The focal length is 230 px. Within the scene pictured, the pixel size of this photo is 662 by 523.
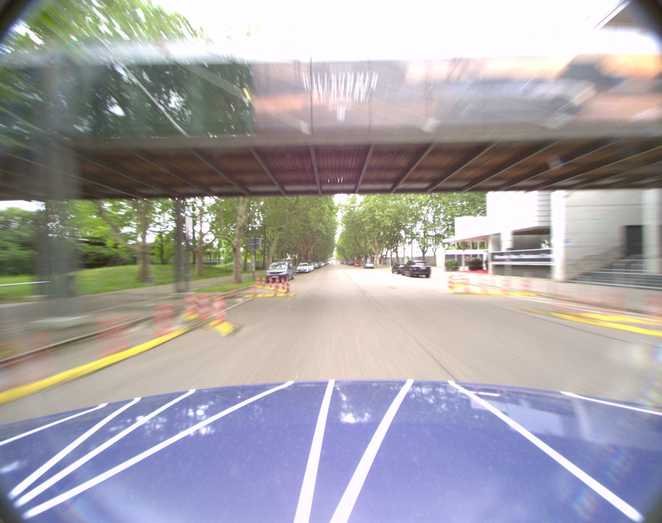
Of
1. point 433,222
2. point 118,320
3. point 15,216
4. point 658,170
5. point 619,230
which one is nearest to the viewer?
point 118,320

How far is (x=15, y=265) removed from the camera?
21624 millimetres

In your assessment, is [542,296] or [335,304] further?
[542,296]

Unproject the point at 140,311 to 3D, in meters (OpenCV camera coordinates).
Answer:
(-7.40, 1.83, 8.94)

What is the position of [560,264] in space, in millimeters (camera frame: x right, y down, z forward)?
(15377, 48, 15686)

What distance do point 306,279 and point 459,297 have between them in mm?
14348

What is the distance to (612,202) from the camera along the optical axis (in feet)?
50.4

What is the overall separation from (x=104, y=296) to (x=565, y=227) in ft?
92.6

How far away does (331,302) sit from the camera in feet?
31.2

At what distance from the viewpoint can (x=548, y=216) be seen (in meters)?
18.5

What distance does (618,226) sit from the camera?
50.6ft

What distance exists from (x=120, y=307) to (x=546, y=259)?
26613 mm

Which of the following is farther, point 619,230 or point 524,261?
point 524,261

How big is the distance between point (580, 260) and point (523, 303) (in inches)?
422

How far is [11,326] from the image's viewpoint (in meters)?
6.90

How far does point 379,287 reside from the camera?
14.3 meters

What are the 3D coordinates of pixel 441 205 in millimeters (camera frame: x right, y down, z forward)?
(27753, -14884, 58903)

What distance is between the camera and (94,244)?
117ft

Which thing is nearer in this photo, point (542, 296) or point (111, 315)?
point (111, 315)

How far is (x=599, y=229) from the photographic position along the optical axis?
15.4 meters

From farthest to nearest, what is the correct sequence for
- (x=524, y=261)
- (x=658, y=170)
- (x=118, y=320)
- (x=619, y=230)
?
1. (x=524, y=261)
2. (x=619, y=230)
3. (x=658, y=170)
4. (x=118, y=320)

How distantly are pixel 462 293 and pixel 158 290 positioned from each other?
60.7 ft

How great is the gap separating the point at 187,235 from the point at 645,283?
2334 centimetres
